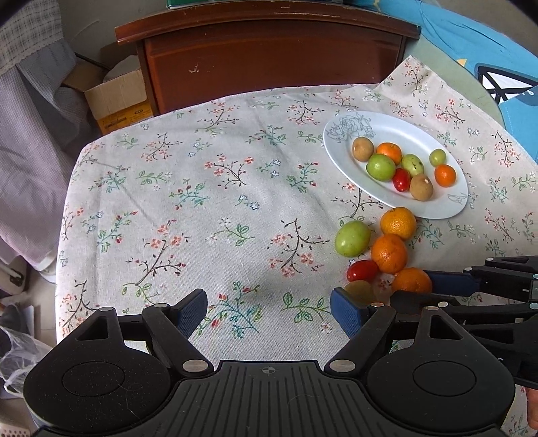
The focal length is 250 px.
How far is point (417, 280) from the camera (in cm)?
16.3
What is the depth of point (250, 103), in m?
0.332
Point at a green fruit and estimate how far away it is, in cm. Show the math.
Location: (352, 240)
Edges: (347, 257), (357, 220)
Size in pixels = sqrt((357 - 347)^2 + (257 - 220)^2) = 38 px
Actual size ≈ 3.1 cm
Distance from the camera = focal length * actual size / size in pixels = 250 * 3.1 / 38 = 20.4 cm
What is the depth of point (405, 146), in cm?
29.9
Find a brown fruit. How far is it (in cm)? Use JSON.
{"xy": [421, 188], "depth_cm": 22.5}
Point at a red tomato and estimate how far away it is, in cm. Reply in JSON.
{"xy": [365, 269], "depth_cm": 18.4}
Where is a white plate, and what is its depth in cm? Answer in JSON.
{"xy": [382, 128], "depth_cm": 31.8}
